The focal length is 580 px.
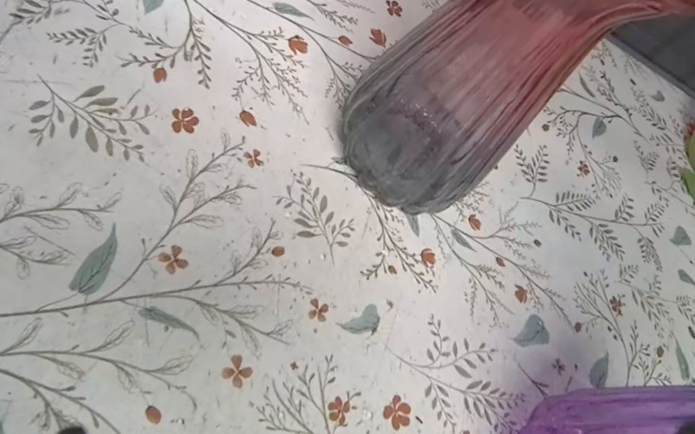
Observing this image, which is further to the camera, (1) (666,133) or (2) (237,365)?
(1) (666,133)

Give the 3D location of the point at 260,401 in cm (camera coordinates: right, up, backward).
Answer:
(-4.2, -8.3, -31.1)

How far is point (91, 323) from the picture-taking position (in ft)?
0.947

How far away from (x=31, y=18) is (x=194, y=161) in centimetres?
11.7

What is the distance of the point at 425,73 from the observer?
31.6 cm

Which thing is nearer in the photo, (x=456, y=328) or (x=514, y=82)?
(x=514, y=82)

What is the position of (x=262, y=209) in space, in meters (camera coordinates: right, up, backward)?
(-0.049, 0.006, -0.349)

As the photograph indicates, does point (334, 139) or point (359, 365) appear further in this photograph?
point (334, 139)

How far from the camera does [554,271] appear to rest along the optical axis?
0.439 metres

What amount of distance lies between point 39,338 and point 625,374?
14.81 inches

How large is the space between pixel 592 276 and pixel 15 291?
0.383m

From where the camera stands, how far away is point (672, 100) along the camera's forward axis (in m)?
0.624

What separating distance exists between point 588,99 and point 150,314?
44.2cm

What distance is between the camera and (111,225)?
0.308 meters

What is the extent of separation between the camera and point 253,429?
305 millimetres

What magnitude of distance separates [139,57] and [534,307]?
0.304m

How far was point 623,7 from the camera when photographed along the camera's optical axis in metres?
0.237

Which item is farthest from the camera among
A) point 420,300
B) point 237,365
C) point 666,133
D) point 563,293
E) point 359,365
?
point 666,133

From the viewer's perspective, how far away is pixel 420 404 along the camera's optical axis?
1.148 ft

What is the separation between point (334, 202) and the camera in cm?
37.3

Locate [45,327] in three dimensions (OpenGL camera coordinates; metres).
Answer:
(-0.134, -0.044, -0.279)

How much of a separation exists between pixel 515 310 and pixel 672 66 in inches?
17.94

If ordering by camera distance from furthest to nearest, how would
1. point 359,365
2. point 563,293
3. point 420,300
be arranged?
point 563,293 > point 420,300 > point 359,365
